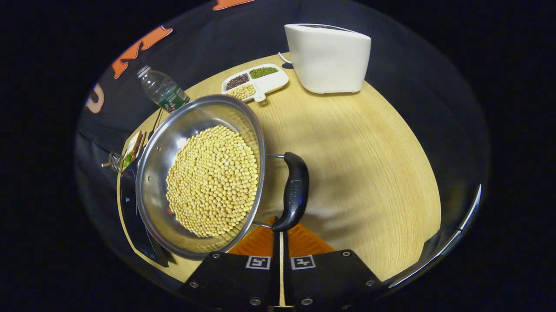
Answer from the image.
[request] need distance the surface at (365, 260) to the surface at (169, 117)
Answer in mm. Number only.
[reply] 409
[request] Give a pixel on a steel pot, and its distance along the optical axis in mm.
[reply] (173, 142), 227 millimetres
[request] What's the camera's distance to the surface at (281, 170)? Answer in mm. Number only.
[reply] 185
